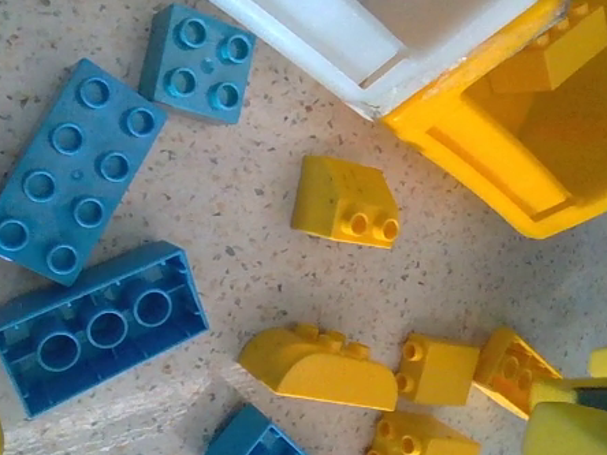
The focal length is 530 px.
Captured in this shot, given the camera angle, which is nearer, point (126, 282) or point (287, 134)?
point (126, 282)

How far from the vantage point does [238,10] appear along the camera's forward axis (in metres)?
0.170

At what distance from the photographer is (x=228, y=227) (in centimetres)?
20.8

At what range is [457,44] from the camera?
0.597ft

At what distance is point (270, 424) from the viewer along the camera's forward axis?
0.205m

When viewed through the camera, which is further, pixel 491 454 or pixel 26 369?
pixel 491 454

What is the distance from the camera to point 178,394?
0.677ft

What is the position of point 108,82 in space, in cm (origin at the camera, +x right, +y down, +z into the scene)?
(-5.8, -4.3, 15.4)

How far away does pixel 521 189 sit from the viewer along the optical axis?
0.248 m

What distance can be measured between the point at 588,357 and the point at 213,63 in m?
0.328

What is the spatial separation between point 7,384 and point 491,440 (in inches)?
10.79

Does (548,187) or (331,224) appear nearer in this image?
(331,224)

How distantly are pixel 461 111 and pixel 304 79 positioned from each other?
0.205ft

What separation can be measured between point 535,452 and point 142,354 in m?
0.121

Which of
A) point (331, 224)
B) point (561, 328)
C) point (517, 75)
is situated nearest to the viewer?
point (331, 224)

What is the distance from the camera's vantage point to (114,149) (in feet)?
0.530

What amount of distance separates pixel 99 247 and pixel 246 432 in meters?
0.093

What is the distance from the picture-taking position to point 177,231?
19.7 cm

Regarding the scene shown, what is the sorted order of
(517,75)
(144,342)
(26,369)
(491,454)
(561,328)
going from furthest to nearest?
1. (561,328)
2. (491,454)
3. (517,75)
4. (144,342)
5. (26,369)

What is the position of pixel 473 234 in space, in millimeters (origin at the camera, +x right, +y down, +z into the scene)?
(89, 4, 290)

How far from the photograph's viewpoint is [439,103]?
0.201m

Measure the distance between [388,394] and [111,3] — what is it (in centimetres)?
18.4

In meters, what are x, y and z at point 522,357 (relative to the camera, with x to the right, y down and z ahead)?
(0.117, 0.070, 0.297)
